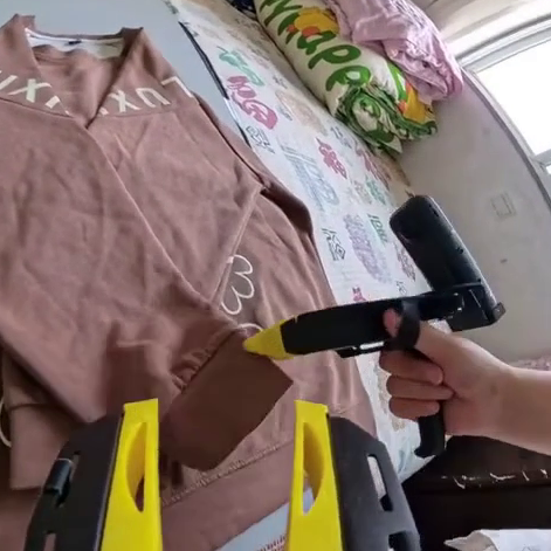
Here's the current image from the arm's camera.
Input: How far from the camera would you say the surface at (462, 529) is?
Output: It's about 20.8 inches away.
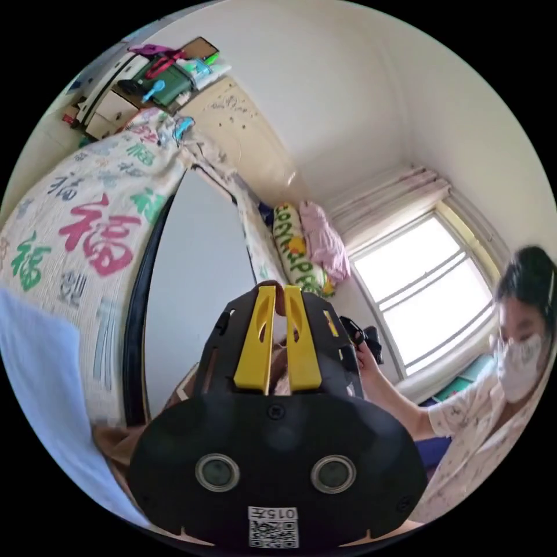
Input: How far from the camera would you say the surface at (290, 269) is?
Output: It's about 58.3 inches away.
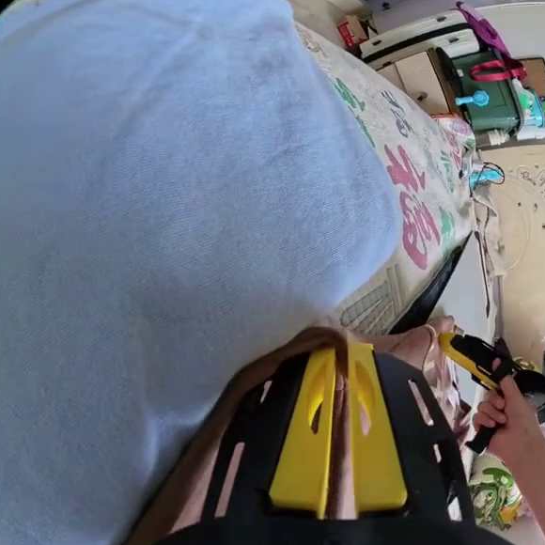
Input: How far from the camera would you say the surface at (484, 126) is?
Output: It's about 52.0 inches away.
